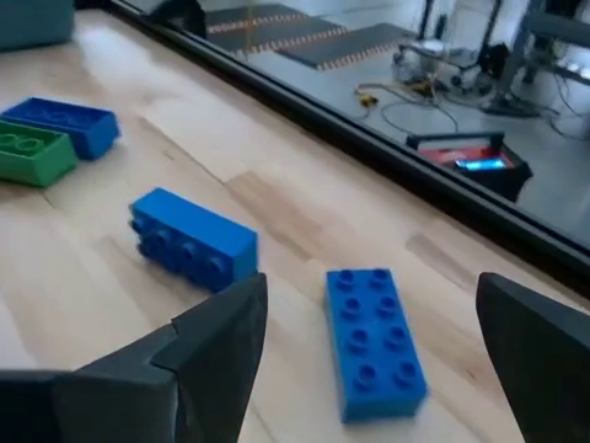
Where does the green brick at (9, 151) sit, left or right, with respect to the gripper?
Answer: left
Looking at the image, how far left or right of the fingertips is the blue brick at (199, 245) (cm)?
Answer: 7.2 centimetres to the left
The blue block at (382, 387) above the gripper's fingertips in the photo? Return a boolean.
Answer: false
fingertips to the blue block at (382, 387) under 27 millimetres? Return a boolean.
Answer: false
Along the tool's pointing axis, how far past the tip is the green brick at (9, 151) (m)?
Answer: about 0.144 metres
